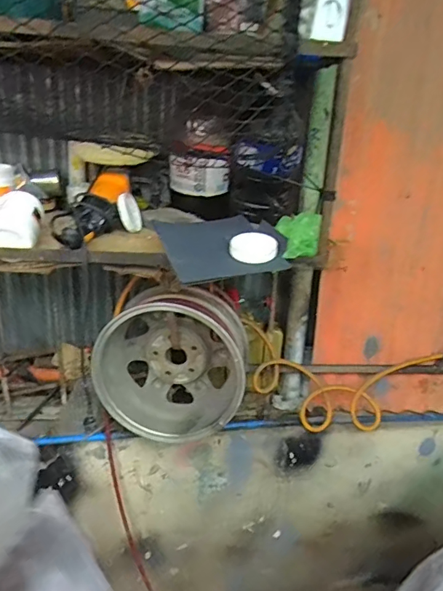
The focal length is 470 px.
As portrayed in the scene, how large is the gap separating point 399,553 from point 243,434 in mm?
774

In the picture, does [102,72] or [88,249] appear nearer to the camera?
[102,72]

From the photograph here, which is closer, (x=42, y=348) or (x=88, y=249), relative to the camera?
(x=88, y=249)

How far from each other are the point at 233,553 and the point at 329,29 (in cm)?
149.3

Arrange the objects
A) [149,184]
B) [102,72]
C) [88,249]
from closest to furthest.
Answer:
[102,72] → [88,249] → [149,184]

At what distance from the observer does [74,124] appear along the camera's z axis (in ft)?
2.80

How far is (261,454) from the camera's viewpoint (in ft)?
4.55

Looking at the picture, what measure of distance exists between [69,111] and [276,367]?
0.86 meters

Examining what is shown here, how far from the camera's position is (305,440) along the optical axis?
54.94 inches

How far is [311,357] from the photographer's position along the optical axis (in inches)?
56.92

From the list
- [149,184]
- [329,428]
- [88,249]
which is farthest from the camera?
[329,428]

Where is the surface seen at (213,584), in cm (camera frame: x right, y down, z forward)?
(-2.7, 94.0, 151.4)

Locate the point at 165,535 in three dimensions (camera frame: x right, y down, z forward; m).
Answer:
(-0.173, 0.749, 1.450)

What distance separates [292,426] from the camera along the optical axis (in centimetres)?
138.8

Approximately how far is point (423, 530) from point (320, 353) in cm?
72.9

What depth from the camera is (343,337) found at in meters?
1.42

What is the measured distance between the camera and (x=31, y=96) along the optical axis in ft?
2.72

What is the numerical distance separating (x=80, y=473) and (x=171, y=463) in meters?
0.27

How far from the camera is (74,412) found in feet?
4.31

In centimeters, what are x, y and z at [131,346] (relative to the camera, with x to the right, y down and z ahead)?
(-25.1, 14.2, 130.6)

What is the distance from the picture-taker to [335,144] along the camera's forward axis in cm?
108.4

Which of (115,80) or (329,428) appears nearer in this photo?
(115,80)

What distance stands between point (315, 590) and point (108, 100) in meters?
1.62
